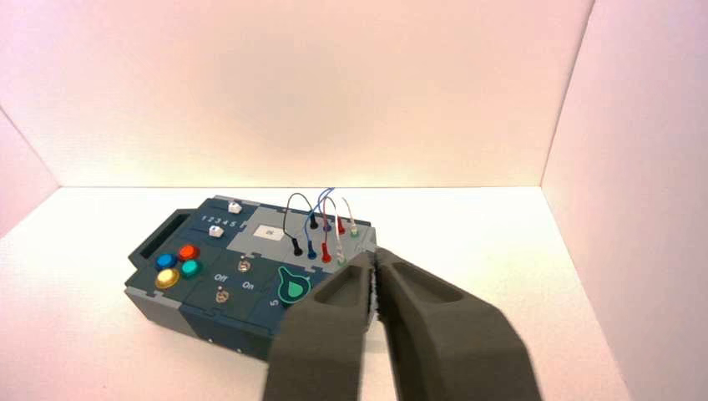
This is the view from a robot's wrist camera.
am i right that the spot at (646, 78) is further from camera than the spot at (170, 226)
no

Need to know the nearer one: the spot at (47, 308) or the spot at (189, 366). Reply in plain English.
The spot at (189, 366) is closer to the camera.

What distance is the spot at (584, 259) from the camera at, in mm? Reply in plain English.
Looks like 521 millimeters.

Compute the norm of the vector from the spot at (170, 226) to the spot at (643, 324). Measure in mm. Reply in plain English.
Roughly 675 millimeters in a straight line.

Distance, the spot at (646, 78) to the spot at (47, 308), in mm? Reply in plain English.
Best guess: 921 millimeters.

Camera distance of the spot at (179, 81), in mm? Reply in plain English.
Roughly 653 millimeters.

